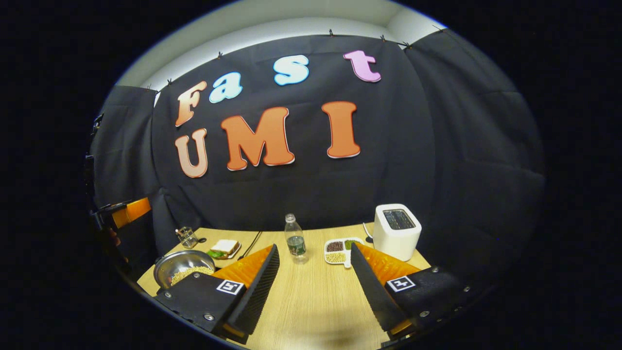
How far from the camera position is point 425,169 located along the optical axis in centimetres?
69.2

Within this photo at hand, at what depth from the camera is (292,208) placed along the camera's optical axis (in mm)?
764

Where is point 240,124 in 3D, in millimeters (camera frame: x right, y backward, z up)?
(-363, -685, 314)

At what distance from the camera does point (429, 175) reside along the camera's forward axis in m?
0.697

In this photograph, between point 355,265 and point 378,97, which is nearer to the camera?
point 355,265

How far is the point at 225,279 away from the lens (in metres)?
0.069

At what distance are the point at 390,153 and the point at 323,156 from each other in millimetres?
334

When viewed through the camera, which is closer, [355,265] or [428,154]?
[355,265]

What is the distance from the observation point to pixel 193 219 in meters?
0.826

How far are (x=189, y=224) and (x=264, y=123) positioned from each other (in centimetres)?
96.8

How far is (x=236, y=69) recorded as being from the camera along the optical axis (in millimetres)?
622

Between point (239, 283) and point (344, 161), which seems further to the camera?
point (344, 161)

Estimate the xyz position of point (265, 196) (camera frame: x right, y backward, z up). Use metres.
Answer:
(-0.234, -0.755, -0.102)

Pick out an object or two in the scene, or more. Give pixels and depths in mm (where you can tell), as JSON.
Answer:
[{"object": "wire holder", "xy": [186, 237]}, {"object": "wooden table", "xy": [311, 301]}, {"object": "water bottle", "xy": [294, 241]}, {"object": "black cable", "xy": [250, 245]}, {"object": "white toaster", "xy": [398, 231], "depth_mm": 366}, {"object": "pot", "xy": [181, 268]}]

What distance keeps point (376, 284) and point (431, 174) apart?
35.48 inches

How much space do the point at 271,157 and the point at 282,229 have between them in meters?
0.438

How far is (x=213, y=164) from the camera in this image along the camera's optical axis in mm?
731

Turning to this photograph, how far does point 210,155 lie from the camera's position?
0.721 metres
